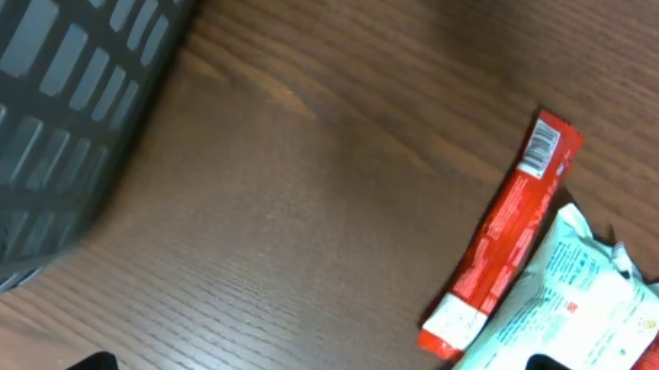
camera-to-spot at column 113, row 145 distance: 246 mm
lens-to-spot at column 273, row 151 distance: 285 mm
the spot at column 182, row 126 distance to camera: 286 mm
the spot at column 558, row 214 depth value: 267 mm
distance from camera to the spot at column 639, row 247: 281 mm
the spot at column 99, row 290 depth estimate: 274 mm
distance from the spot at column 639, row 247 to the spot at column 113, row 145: 305 mm
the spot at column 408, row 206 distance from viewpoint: 282 mm
